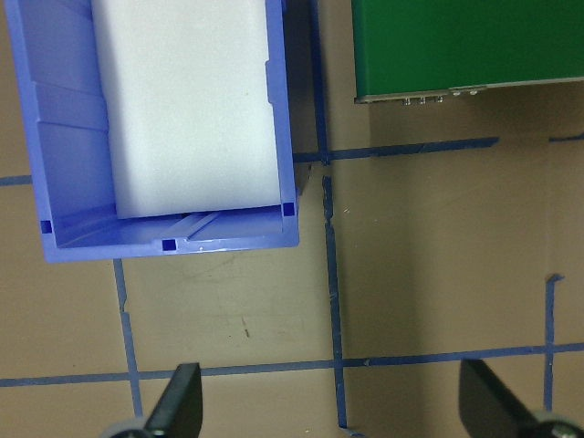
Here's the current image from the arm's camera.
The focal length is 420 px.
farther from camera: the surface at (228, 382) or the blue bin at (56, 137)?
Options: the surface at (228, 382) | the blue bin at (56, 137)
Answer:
the surface at (228, 382)
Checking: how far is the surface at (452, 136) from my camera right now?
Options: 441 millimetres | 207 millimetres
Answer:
441 millimetres
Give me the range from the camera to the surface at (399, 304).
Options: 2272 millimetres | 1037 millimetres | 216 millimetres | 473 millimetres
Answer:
473 millimetres
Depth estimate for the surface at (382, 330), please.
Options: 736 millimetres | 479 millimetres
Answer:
479 millimetres
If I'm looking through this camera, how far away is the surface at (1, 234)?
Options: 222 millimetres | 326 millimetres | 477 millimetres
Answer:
477 millimetres
